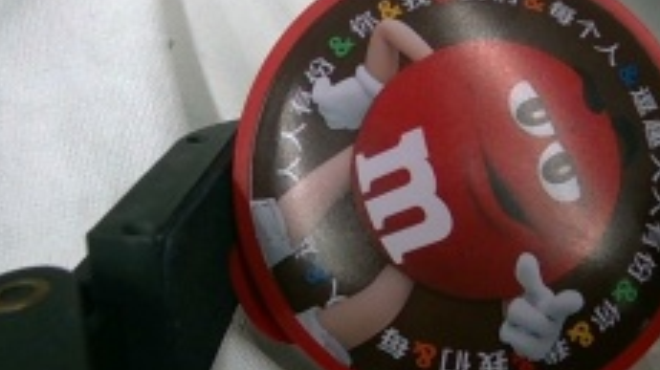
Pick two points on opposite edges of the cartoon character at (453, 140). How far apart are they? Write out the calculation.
Actual span ≈ 3.7 cm
Opposite edges: (398, 313), (486, 40)
Apparent span = √((486 − 398)² + (313 − 40)²) = 287 px
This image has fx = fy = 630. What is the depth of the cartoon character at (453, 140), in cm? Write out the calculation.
Depth = focal length × actual span ÷ apparent span = 630 × 3.7 ÷ 287 = 8.1 cm
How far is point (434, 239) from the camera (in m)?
0.078
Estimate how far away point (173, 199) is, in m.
0.065
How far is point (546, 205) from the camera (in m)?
0.080
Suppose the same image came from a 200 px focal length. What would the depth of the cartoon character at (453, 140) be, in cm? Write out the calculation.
Depth = focal length × actual span ÷ apparent span = 200 × 3.7 ÷ 287 = 2.6 cm
